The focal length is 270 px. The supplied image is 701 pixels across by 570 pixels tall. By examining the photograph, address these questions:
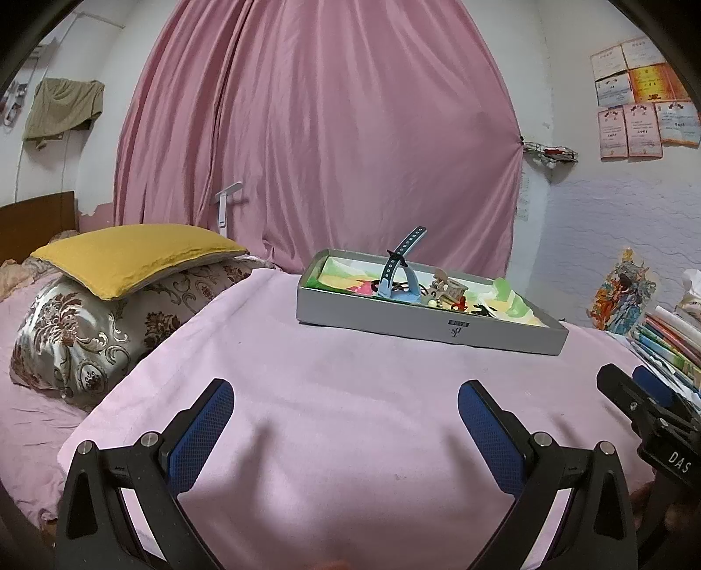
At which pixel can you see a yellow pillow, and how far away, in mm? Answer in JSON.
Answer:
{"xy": [131, 254], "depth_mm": 401}

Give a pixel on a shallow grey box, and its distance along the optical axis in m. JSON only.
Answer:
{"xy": [430, 327], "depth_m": 0.261}

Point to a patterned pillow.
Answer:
[96,329]

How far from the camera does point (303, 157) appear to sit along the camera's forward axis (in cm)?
116.6

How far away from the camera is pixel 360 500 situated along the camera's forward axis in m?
0.105

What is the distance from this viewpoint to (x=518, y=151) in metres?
1.037

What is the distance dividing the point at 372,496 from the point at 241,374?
124mm

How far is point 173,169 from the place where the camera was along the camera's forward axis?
1.186 meters

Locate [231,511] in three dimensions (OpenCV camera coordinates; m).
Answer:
(-0.051, 0.092, 0.086)

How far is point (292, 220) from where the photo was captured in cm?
128.4

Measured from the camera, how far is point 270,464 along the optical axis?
117 mm

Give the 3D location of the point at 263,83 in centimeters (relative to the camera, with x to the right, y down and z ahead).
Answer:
(-43.0, -115.1, 100.4)

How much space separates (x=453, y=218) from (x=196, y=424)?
1358 mm

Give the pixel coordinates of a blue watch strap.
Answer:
(396, 273)

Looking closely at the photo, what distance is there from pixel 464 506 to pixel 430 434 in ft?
0.186

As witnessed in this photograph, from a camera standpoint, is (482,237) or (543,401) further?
(482,237)

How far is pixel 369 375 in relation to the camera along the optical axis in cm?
20.5

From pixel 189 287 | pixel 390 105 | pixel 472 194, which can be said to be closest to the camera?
pixel 189 287

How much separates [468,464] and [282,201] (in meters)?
1.331

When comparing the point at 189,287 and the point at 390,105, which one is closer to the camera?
the point at 189,287

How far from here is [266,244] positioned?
1.344 metres
